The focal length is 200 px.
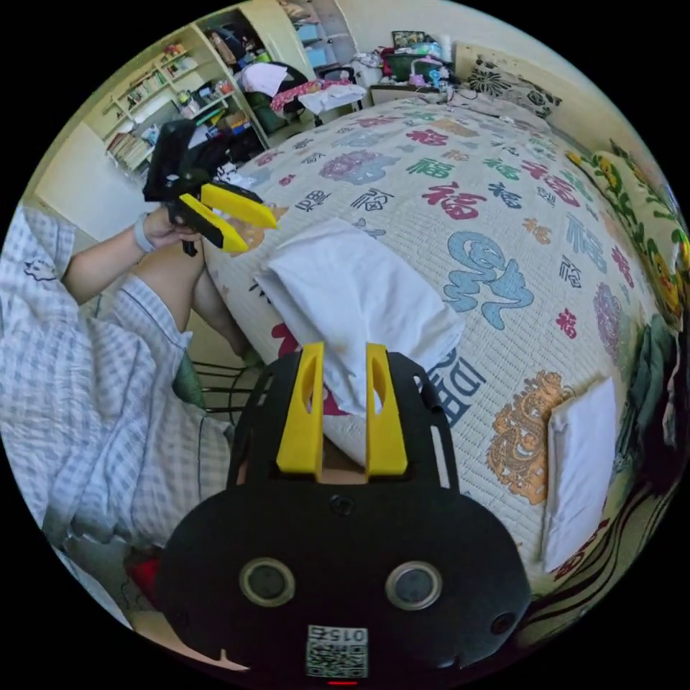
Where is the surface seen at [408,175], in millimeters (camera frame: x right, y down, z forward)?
(174, -482, 414)

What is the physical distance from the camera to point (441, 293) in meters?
0.310

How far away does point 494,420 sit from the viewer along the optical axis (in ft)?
0.788

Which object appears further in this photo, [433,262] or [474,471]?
[433,262]

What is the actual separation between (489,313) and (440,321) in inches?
3.74

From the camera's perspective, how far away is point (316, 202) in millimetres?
455

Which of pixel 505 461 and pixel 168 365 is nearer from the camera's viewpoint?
pixel 505 461

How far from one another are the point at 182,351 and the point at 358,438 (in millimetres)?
475

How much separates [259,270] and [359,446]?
428 mm

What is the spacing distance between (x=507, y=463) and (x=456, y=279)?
0.313 metres

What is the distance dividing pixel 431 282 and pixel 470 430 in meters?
0.247

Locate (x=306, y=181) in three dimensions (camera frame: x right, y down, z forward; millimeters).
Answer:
(-125, -541, 507)

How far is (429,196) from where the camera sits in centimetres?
37.4

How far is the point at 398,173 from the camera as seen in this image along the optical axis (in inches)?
16.70

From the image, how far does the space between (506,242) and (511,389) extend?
0.976 feet

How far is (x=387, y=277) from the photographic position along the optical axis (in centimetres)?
31.8

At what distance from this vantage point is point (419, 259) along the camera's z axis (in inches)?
13.26

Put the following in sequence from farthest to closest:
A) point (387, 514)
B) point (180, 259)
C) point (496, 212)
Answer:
point (180, 259) → point (496, 212) → point (387, 514)

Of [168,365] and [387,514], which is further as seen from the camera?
[168,365]

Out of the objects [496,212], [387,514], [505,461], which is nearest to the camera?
[387,514]

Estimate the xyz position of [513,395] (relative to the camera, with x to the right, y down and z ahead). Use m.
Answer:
(0.258, 0.069, 0.240)

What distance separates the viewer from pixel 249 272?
0.441 m

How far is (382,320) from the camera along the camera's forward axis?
302 millimetres
